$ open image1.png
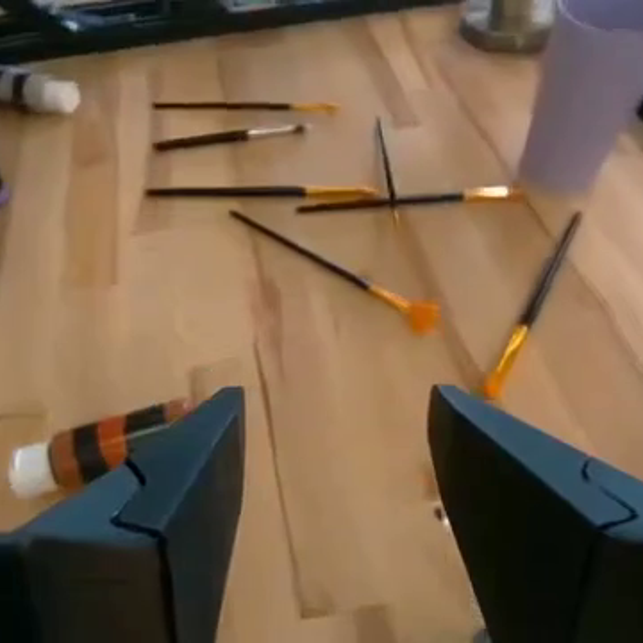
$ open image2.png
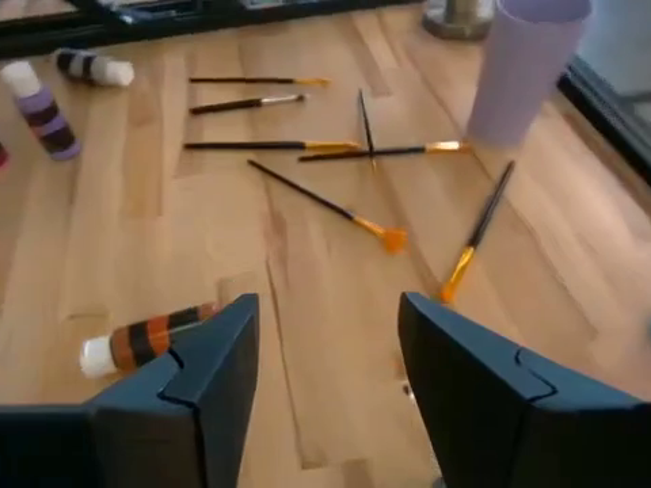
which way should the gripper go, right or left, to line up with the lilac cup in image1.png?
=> right
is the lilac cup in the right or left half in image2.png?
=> right
